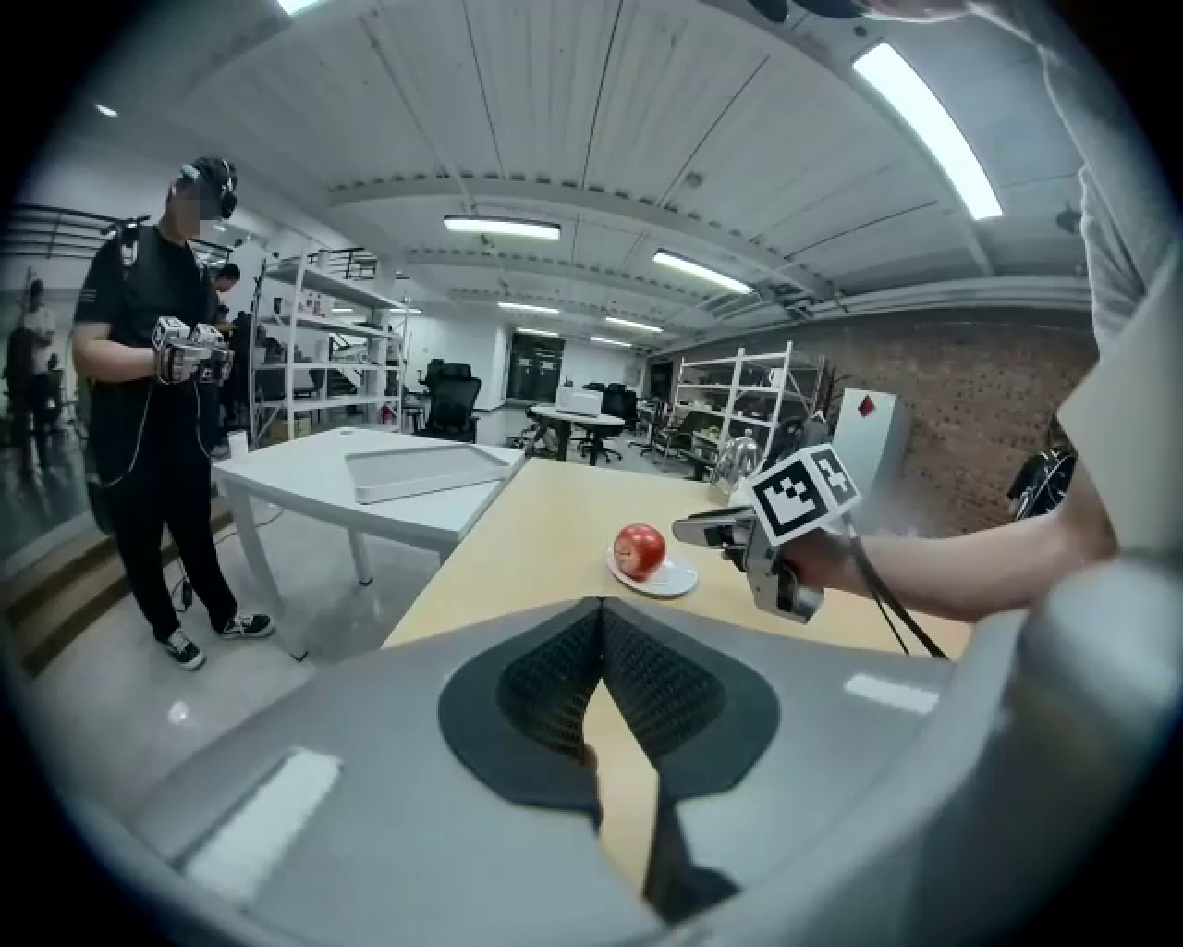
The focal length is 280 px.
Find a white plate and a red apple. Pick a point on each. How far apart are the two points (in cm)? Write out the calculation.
White plate: pixel (671, 579), depth ≈ 40.6 cm
Red apple: pixel (638, 548), depth ≈ 38.3 cm
Gap across the image ≈ 8.2 cm
Depth gap = 40.6 - 38.3 = 2.3 cm
Total distance = √(gap across the image² + depth gap²) = √(8.2² + 2.3²) = 8.5 cm
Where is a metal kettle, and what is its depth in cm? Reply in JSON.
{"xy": [736, 461], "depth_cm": 77.5}
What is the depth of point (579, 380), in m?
5.606
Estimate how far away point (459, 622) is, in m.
0.278
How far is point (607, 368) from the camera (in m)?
5.594
